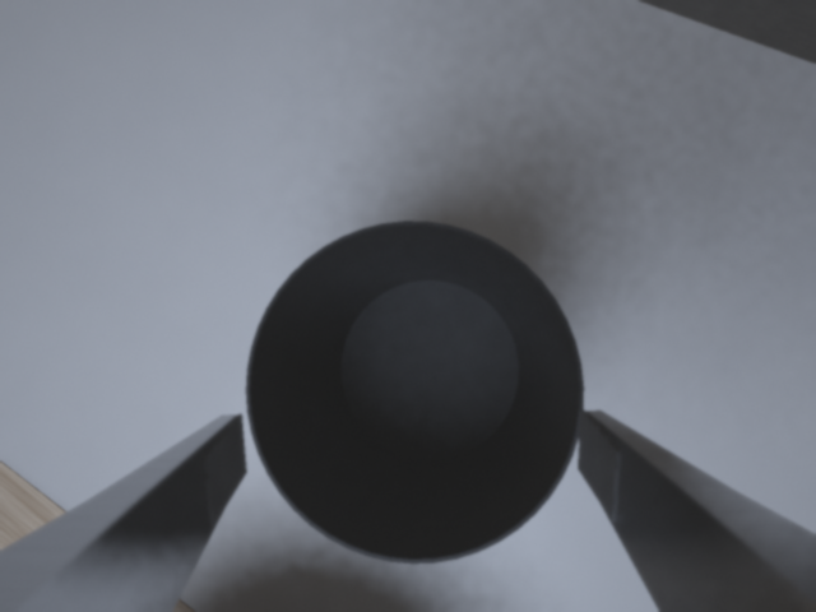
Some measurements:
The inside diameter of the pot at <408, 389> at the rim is 10.4 cm.
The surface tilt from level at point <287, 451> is 87°.
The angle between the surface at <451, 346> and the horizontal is 0°.
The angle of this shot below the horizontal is 83°.
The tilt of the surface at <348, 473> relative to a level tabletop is 84°.
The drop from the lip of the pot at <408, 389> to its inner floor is 8.5 cm.
